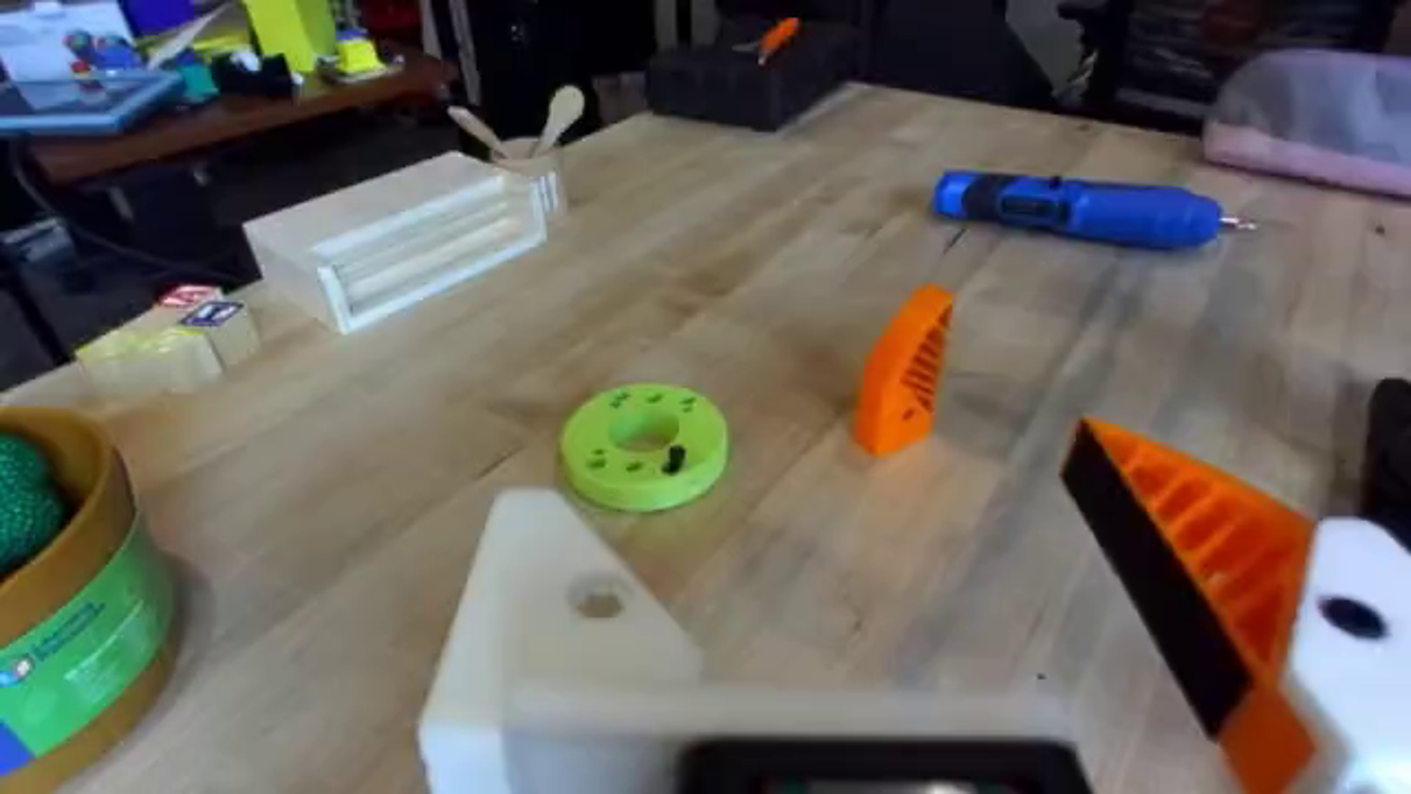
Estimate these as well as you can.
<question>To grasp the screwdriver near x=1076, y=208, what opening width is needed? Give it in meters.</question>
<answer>0.043 m</answer>
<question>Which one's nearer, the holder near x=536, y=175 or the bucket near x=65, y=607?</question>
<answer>the bucket</answer>
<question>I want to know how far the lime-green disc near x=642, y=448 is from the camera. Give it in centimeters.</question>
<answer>44.2 cm</answer>
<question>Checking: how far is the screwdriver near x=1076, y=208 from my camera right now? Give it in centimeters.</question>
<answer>61.6 cm</answer>
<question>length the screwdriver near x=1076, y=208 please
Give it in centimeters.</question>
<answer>24.1 cm</answer>
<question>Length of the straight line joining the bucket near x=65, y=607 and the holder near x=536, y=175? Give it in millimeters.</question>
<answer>477 mm</answer>
